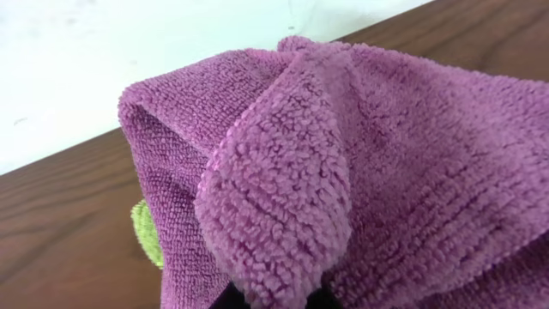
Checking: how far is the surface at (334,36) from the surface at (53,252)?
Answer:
about 23.7 centimeters
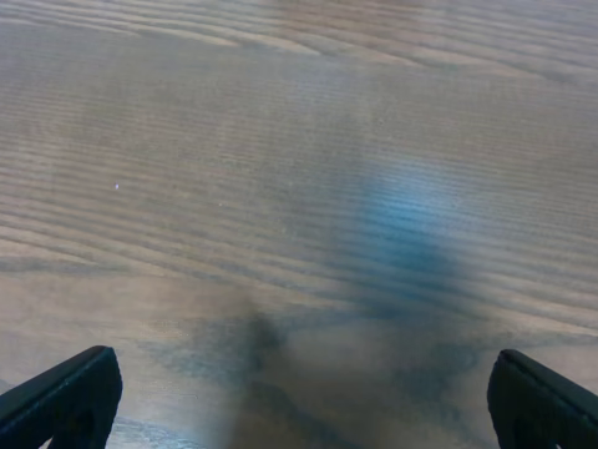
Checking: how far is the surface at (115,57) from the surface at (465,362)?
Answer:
about 29.7 centimeters
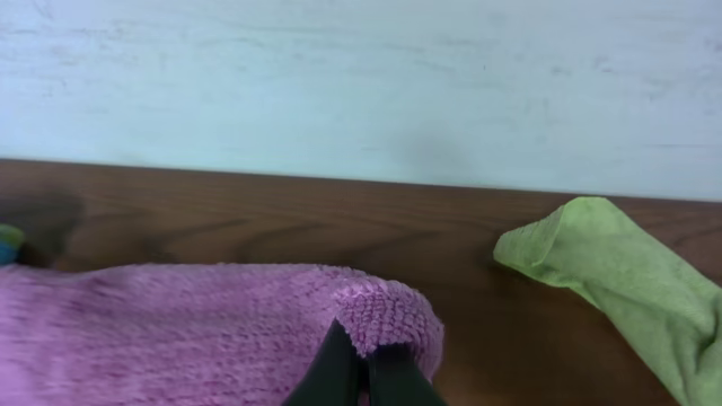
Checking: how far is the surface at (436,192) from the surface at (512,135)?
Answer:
about 10.2 centimeters
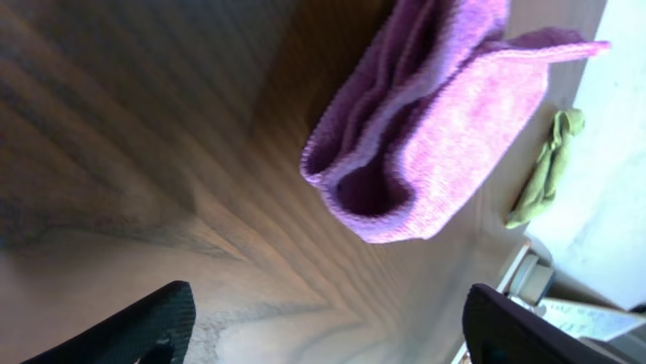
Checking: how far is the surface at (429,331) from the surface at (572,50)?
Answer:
about 53.9 centimeters
